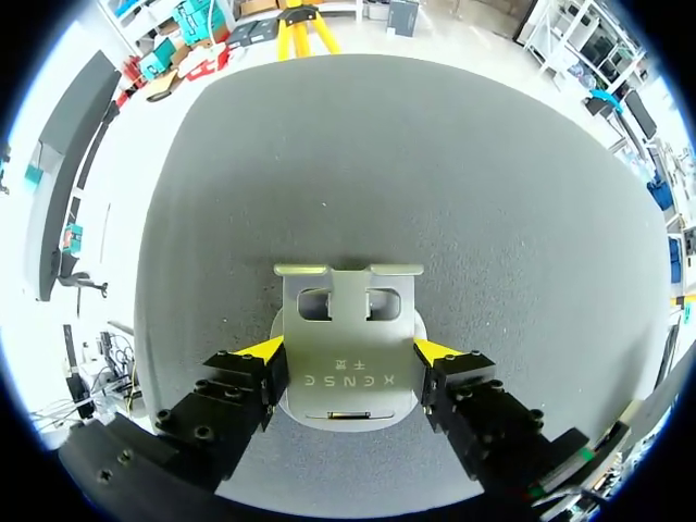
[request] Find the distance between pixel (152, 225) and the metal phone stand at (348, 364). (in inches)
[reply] Around 6.4 in.
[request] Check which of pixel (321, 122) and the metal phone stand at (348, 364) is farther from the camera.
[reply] Farther: pixel (321, 122)
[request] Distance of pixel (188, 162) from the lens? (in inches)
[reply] 5.1 in, roughly.
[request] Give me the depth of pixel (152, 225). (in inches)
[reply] It's about 4.8 in away.
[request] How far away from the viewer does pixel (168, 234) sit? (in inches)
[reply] About 4.8 in.
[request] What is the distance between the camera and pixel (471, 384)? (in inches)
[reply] It's 2.5 in away.
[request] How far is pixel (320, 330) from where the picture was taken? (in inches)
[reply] Maybe 3.8 in.
